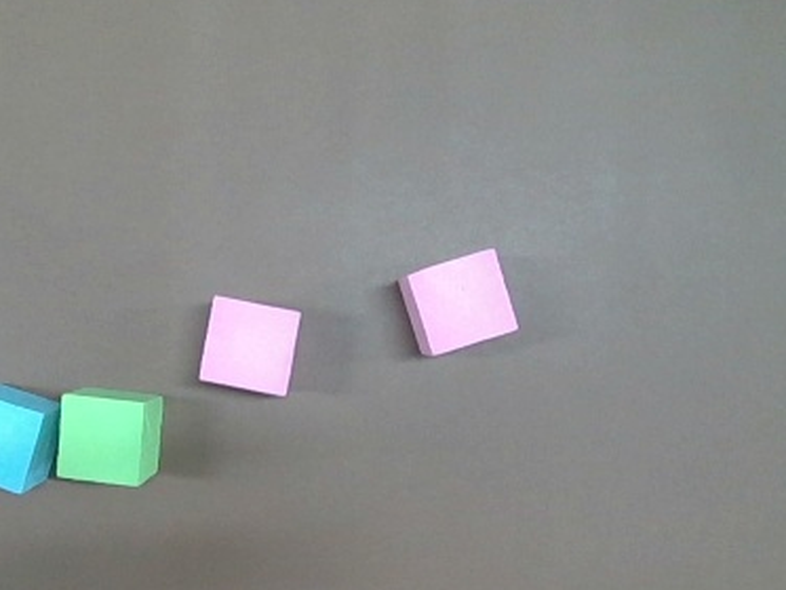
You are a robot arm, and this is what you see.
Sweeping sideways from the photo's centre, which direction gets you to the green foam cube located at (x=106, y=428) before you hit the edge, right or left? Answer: Left.
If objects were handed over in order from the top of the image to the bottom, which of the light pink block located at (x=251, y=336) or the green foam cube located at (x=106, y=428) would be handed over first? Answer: The light pink block.
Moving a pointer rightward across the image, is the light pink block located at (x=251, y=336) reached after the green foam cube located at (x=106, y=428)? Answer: Yes.
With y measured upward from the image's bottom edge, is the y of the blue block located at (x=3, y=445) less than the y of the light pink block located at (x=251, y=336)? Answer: Yes.
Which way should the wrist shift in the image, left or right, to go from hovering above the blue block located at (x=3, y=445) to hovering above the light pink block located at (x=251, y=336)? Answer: Right.
